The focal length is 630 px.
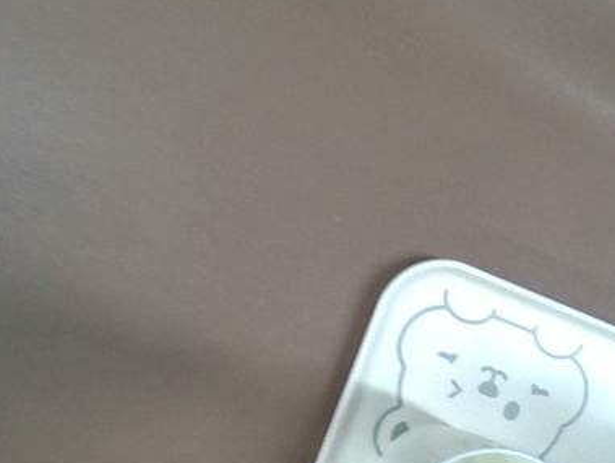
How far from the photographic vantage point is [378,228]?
0.30 metres

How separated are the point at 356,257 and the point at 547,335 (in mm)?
104

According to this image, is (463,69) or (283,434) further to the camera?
(463,69)

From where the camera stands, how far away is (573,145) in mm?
314

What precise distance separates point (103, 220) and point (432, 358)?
0.17 metres

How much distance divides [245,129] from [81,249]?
9.3 centimetres

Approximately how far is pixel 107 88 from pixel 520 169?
7.86 inches

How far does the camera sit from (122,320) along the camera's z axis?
29.3 cm

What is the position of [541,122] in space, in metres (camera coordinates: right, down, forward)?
(0.117, -0.054, 0.314)

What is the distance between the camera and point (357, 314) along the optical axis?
300 millimetres

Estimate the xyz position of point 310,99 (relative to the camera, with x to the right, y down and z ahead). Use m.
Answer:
(0.002, -0.062, 0.308)

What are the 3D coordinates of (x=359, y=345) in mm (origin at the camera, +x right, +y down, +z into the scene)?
(25, 55, 299)

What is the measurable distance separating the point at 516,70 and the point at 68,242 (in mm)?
230

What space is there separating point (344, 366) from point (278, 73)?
0.14m

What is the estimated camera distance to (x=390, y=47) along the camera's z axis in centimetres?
31.2

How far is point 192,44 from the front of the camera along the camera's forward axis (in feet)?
1.00

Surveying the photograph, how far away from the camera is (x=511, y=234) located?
0.31 meters

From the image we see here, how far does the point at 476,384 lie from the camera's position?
0.30 metres

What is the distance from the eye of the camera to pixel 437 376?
297 millimetres

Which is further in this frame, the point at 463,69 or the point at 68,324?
the point at 463,69
